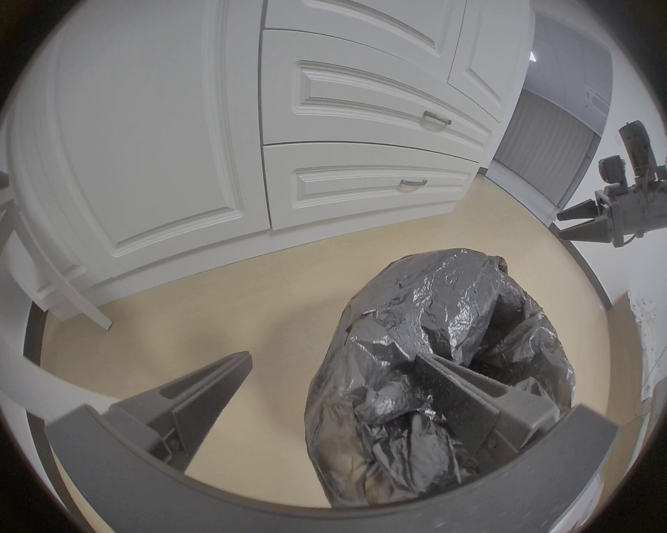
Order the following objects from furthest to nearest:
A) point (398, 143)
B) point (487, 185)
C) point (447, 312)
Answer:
point (487, 185)
point (398, 143)
point (447, 312)

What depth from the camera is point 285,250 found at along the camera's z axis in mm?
463

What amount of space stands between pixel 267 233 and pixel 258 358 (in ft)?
0.872

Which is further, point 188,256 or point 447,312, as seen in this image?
point 188,256

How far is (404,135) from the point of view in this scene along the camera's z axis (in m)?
0.332

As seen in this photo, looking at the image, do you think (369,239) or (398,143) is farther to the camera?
(369,239)

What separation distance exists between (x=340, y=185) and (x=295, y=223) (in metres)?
0.133

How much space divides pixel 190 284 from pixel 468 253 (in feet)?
1.702

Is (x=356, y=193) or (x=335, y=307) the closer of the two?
(x=335, y=307)

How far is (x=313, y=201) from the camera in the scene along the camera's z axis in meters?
0.381

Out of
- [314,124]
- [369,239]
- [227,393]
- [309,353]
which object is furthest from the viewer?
[369,239]

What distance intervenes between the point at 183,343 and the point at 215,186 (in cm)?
30.8

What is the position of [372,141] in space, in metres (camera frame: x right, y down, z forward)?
(0.084, -0.260, 0.320)

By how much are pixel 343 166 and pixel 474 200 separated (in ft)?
3.579

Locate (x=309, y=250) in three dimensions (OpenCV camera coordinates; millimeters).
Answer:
(-62, -45, 474)

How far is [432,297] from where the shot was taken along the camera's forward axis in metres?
0.114

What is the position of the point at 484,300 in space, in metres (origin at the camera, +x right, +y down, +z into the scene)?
(0.129, 0.028, 0.123)

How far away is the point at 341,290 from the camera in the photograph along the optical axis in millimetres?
406

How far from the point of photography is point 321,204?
1.281 feet

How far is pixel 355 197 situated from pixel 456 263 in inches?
13.30

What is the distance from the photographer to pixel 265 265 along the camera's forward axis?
0.426 m

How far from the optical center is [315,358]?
30.6cm

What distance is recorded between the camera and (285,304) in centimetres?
36.8
